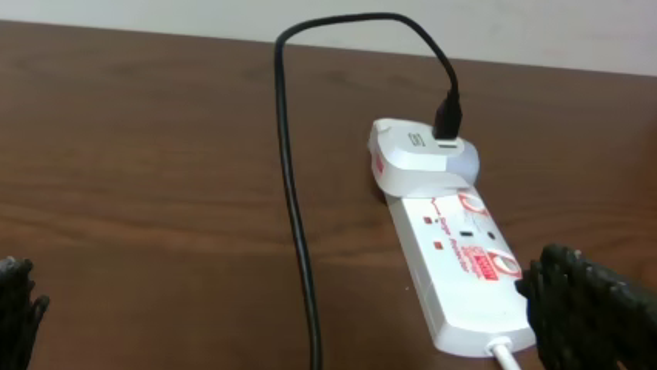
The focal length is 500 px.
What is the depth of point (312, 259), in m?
0.32
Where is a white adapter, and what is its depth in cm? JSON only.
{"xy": [464, 267], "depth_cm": 29.8}
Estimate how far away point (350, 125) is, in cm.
47.0
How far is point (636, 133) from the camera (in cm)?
51.6
